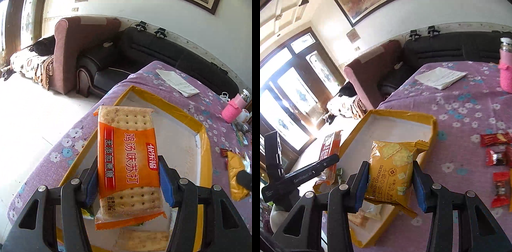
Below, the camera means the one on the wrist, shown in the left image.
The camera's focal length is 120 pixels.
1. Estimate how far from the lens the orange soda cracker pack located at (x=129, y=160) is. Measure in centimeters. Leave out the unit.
9.8
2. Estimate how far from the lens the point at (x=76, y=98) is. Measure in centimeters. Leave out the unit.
130.8
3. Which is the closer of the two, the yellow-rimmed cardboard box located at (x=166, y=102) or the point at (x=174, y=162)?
point at (x=174, y=162)
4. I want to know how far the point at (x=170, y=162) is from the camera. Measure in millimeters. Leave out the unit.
218
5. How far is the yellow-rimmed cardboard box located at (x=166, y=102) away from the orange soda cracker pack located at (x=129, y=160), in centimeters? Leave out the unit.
21.5
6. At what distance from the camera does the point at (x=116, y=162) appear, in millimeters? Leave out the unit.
95
